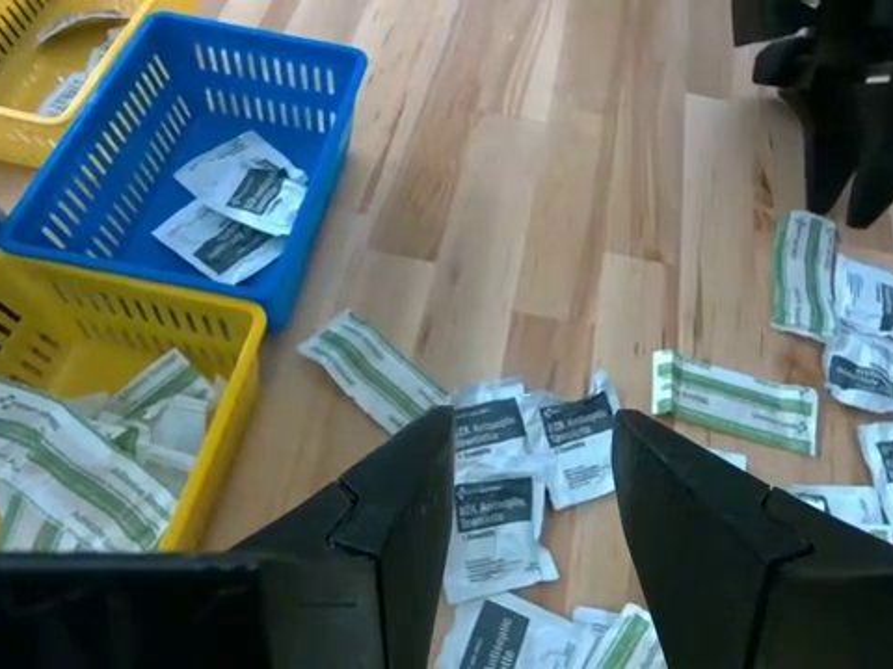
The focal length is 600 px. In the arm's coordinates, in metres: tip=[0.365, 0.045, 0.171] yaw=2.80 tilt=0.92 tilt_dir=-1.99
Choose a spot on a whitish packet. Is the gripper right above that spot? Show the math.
Whitish packet: pixel (512, 634)
Spot straight below the gripper: (478, 597)
Offset right in the image ≈ 0.015 m
Offset up in the image ≈ -0.014 m
Image right, in the arm's axes = (cos(yaw), sin(yaw)) = (cos(2.80), sin(2.80)) = (-0.942, 0.335)
Image up, in the arm's axes = (-sin(yaw), cos(yaw)) = (-0.335, -0.942)
Move = offset right × image right + offset up × image up = 0.015 × (-0.942, 0.335) + (-0.014) × (-0.335, -0.942) = (-0.009, 0.018) m
Goal = tip + move = (0.365, 0.045) + (-0.009, 0.018) = (0.356, 0.063) m
Distance to move = √((-0.009)² + 0.018²) = 0.02012 m
Lined up (within 0.02 m)? 0.02012 ≥ 0.02, so no
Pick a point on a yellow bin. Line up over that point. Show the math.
Yellow bin: pixel (53, 326)
Spot straight below the gripper: (478, 597)
Offset right in the image ≈ -0.190 m
Offset up in the image ≈ 0.102 m
Image right, in the arm's axes = (cos(yaw), sin(yaw)) = (cos(2.80), sin(2.80)) = (-0.942, 0.335)
Image up, in the arm's axes = (-sin(yaw), cos(yaw)) = (-0.335, -0.942)
Move = offset right × image right + offset up × image up = -0.190 × (-0.942, 0.335) + 0.102 × (-0.335, -0.942) = (0.145, -0.160) m
Goal = tip + move = (0.365, 0.045) + (0.145, -0.160) = (0.510, -0.115) m
Distance to move = √(0.145² + (-0.160)²) = 0.216 m
Lined up before the move (within 0.02 m)? 0.216 ≥ 0.02, so no
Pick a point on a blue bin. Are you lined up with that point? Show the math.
Blue bin: pixel (211, 80)
Spot straight below the gripper: (478, 597)
Offset right in the image ≈ -0.152 m
Offset up in the image ≈ 0.252 m
Image right, in the arm's axes = (cos(yaw), sin(yaw)) = (cos(2.80), sin(2.80)) = (-0.942, 0.335)
Image up, in the arm's axes = (-sin(yaw), cos(yaw)) = (-0.335, -0.942)
Move = offset right × image right + offset up × image up = -0.152 × (-0.942, 0.335) + 0.252 × (-0.335, -0.942) = (0.059, -0.288) m
Goal = tip + move = (0.365, 0.045) + (0.059, -0.288) = (0.424, -0.243) m
Distance to move = √(0.059² + (-0.288)²) = 0.294 m
Lined up (within 0.02 m)? 0.294 ≥ 0.02, so no
